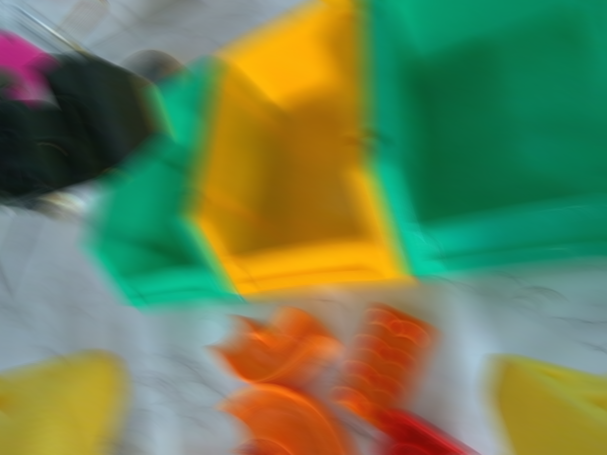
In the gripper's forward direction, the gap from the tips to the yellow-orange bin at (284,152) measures 0.247 metres.
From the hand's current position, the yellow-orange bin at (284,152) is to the left.
